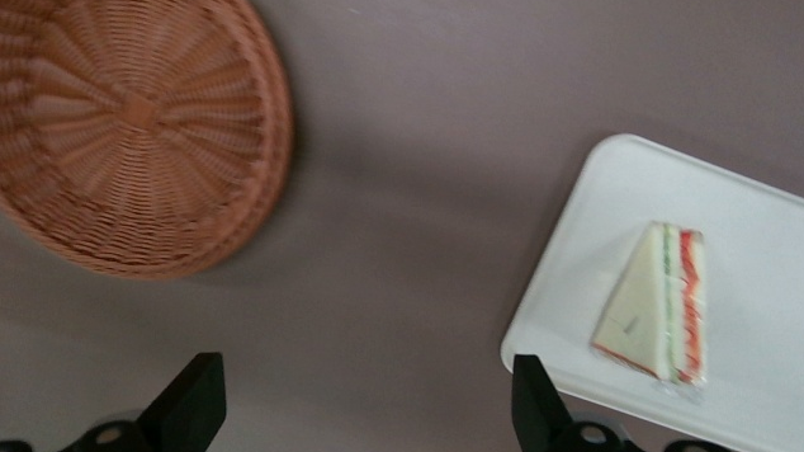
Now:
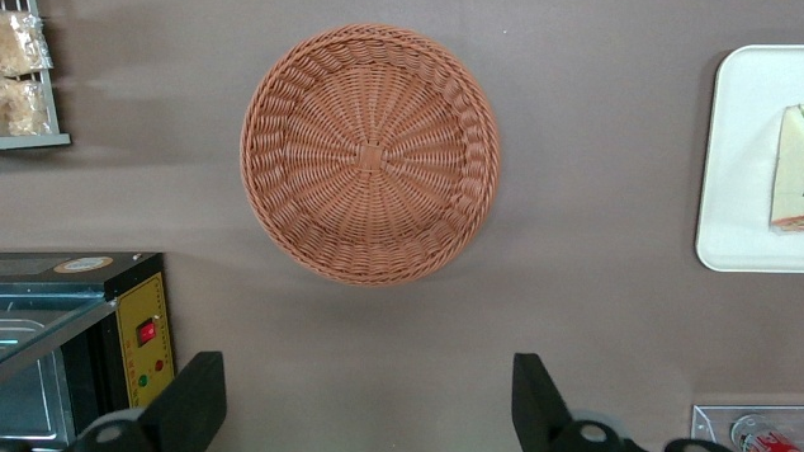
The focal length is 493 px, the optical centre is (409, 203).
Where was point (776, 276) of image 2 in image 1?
[579, 398]
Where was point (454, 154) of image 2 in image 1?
[246, 143]
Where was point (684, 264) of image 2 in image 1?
[485, 355]
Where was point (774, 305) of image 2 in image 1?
hidden
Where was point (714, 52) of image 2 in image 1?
[595, 128]
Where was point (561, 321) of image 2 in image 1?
[330, 374]
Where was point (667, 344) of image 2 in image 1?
[441, 433]
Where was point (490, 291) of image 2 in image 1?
[256, 315]
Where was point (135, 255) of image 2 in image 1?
out of view
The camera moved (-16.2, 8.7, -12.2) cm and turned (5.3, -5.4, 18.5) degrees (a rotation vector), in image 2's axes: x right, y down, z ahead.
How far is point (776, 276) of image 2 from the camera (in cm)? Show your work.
In image 1: (579, 398)
Lens distortion: small
With the camera's turn undone = (579, 398) rotated by (-5.3, 5.4, -18.5) degrees = (706, 384)
Shift in y = 384 - 276 = 108 px
Pixels from centre = 384 - 203 = 181 px
Depth = (focal length * move down - pixels from centre * move ahead) / shift = (493 * 8.7 - 181 * (-12.2)) / 108 = (4289.1 - (-2208.2)) / 108 = 6497.3 / 108 = 60.2 cm
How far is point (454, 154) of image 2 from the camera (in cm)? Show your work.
In image 1: (246, 143)
Lens distortion: small
With the camera's turn undone = (246, 143) rotated by (-5.3, 5.4, -18.5) degrees = (293, 235)
Shift in x = 293 - 454 = -161 px
Pixels from centre = 293 - 409 = -116 px
Depth = (focal length * move right - pixels from centre * move ahead) / shift = (493 * (-16.2) - (-116) * (-12.2)) / (-161) = (-7986.6 - 1415.2) / (-161) = -9401.8 / (-161) = 58.4 cm
